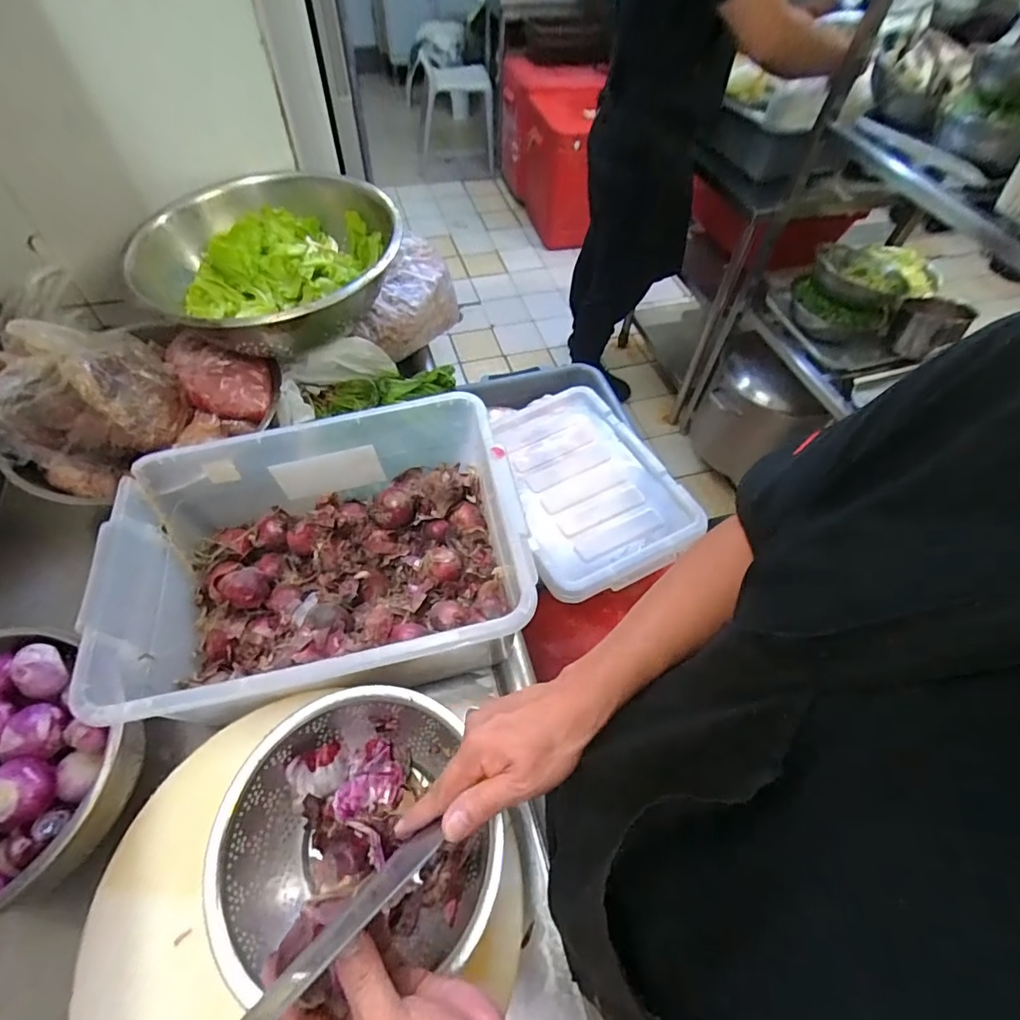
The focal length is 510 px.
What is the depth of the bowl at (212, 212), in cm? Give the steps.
Opposite edges: (123, 257), (396, 257)
Real size ≈ 39.5 cm
Size in the image = 396 − 123 = 273 px
Depth = focal length × real size ÷ size in the image = 510 × 39.5 ÷ 273 = 73.8 cm
